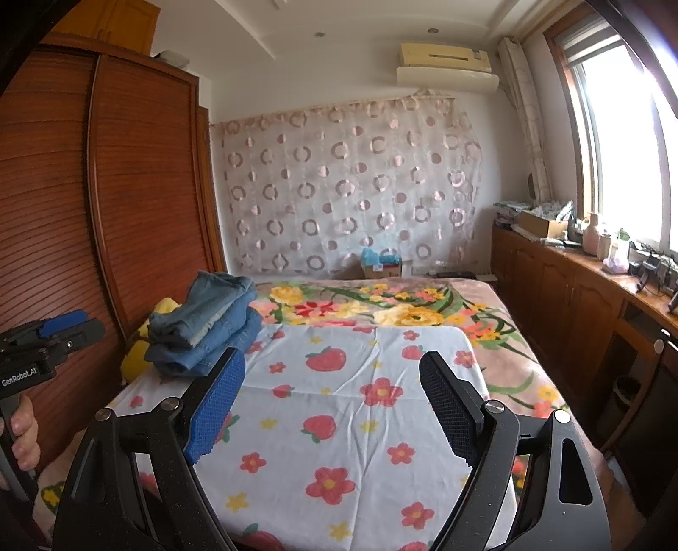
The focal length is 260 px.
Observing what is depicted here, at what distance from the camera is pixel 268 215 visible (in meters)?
2.219

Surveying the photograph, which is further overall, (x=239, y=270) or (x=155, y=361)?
(x=239, y=270)

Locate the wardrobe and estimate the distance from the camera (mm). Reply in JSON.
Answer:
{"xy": [140, 190], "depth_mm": 849}

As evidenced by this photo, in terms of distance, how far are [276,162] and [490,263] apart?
2.070m

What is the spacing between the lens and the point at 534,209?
1.478 metres

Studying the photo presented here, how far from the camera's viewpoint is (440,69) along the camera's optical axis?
1.363 m

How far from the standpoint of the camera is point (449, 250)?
2.046m

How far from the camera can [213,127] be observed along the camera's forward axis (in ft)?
6.530

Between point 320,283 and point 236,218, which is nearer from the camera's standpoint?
point 320,283

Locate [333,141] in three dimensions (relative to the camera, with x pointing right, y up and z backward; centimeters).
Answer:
(1.4, 114.0, -192.9)

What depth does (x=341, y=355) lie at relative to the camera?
0.496m

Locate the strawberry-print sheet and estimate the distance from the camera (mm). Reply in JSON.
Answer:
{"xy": [360, 407], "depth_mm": 365}

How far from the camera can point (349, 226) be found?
216.5 centimetres

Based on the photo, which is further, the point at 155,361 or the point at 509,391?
the point at 509,391

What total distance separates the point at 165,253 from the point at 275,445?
106.9 cm

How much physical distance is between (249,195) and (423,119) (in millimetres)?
1633

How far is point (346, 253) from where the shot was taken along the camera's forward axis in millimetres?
2246

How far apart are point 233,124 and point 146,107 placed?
1.356 metres

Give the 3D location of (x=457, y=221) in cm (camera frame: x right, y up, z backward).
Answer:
(104.5, 49.8, -195.5)

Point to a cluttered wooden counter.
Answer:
[593,271]
